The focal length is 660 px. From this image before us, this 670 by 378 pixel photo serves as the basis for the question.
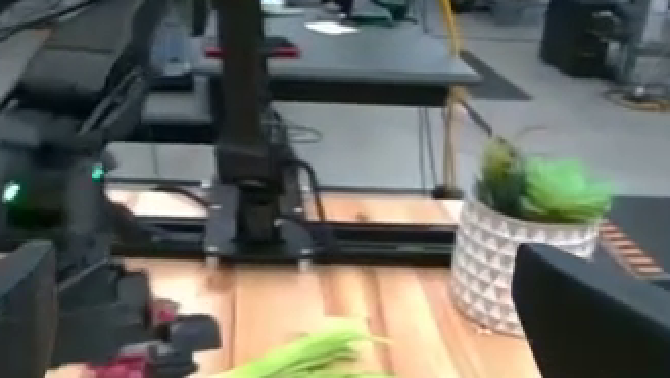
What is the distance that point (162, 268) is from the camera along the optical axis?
29.17 inches

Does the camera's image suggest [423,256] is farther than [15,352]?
Yes

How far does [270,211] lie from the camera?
77.6 centimetres

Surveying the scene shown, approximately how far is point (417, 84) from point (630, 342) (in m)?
1.00

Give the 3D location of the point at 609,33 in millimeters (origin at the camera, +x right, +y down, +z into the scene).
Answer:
(1885, -1090, 4890)

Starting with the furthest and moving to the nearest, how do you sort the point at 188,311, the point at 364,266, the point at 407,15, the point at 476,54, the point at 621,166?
the point at 476,54 > the point at 621,166 > the point at 407,15 > the point at 364,266 > the point at 188,311

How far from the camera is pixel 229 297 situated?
70.6 cm

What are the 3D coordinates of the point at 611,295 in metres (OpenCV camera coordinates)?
(0.035, 0.014, 0.092)

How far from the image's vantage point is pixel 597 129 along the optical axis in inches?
155.80

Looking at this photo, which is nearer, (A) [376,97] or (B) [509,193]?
(B) [509,193]

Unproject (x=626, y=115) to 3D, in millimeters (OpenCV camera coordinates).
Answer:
(1721, -450, 4259)

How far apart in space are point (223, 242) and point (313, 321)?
0.499 ft

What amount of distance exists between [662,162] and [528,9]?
2.95 metres

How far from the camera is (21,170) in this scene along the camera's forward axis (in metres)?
0.33

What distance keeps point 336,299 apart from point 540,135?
3.25 metres

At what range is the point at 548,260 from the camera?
106 mm

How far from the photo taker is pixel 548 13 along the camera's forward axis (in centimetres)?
521.4

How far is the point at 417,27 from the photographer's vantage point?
4.587 feet

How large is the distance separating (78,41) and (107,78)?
42mm

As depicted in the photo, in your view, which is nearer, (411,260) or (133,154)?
(411,260)

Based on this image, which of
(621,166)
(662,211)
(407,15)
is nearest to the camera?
(407,15)

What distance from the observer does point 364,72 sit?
1052 mm

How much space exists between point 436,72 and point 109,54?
757 millimetres
